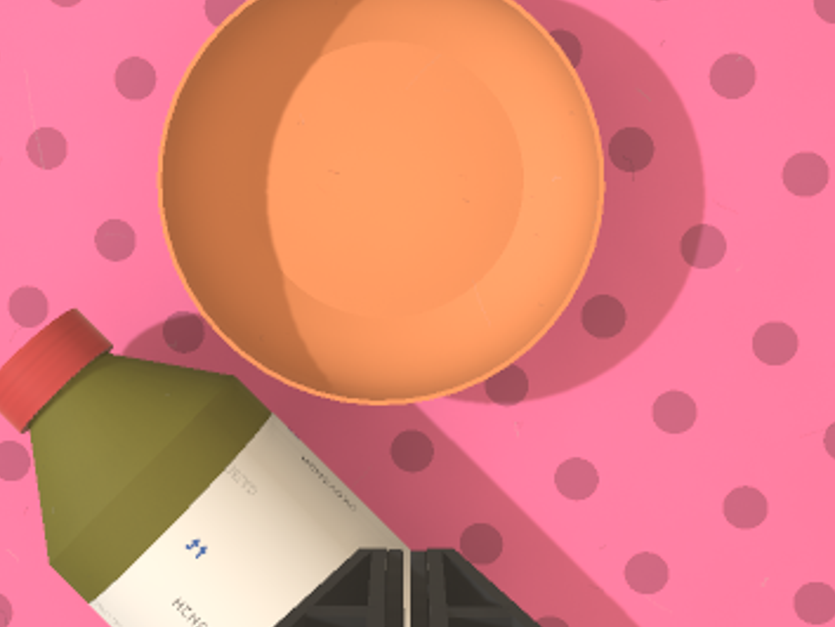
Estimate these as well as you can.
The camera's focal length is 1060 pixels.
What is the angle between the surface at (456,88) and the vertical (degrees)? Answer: Approx. 90 degrees.
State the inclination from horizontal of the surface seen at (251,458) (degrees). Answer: Approx. 59 degrees.
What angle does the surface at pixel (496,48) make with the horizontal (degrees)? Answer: Approx. 37 degrees.
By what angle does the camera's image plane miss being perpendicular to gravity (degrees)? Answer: Approx. 10 degrees.
